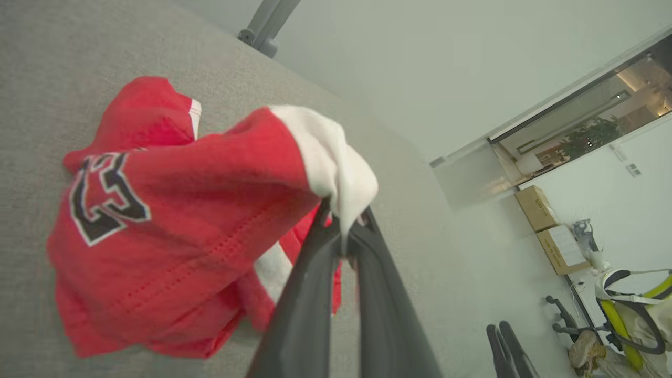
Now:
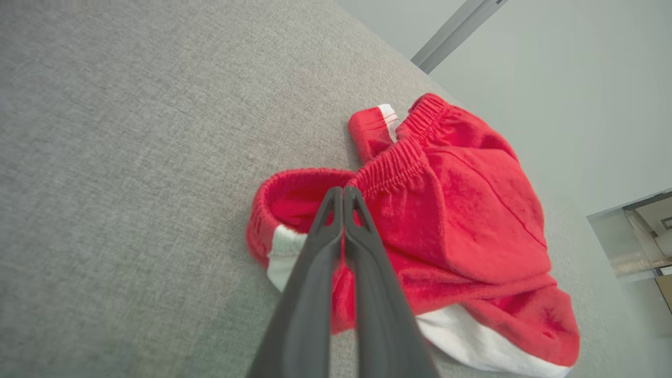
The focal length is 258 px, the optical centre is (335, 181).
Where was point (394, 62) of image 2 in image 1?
[156, 32]
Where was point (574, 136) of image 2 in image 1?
[420, 88]
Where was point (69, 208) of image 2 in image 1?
out of view
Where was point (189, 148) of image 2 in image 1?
out of view
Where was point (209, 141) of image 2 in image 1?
out of view
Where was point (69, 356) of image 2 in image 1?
out of view
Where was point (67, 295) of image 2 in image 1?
out of view
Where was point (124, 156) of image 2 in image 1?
out of view
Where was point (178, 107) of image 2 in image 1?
out of view
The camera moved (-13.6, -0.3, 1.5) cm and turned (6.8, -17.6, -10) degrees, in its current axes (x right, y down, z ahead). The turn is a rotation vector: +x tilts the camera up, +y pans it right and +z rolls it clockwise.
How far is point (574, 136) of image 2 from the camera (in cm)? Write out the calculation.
Same point in image 1: (420, 88)
Lens distortion: too large to triangulate
Estimated depth ~ 73.9 cm
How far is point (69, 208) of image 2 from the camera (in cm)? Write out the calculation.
Same point in image 1: out of view, so can't triangulate
Estimated depth ~ 9.3 cm
